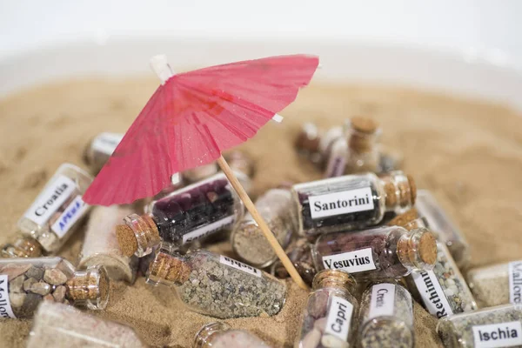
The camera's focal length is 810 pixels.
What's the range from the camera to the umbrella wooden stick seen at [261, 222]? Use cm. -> 28.1 cm
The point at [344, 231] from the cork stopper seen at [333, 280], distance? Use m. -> 0.029 m
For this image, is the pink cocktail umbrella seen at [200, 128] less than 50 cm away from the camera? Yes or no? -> Yes
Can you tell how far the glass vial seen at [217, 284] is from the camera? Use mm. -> 278 mm
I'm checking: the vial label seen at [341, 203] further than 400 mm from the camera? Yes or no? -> No
